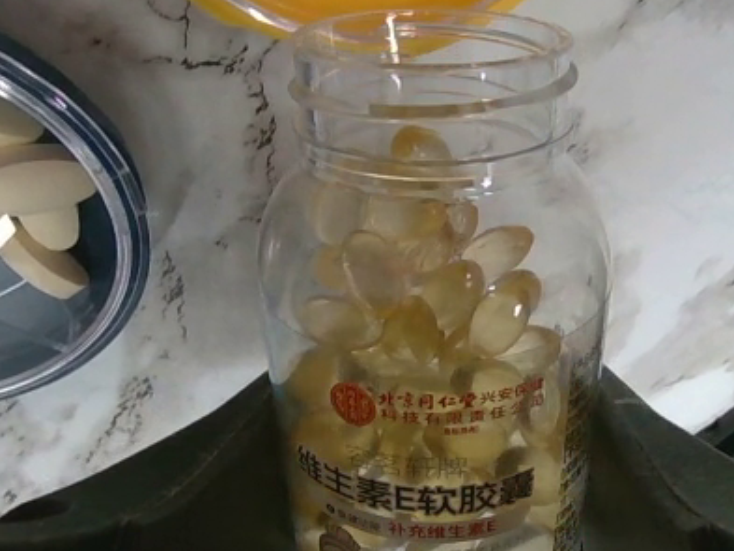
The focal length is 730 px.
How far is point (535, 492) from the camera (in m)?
0.101
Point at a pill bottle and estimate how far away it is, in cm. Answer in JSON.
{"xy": [436, 245], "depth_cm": 8.8}
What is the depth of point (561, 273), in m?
0.094
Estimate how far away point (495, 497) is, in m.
0.098
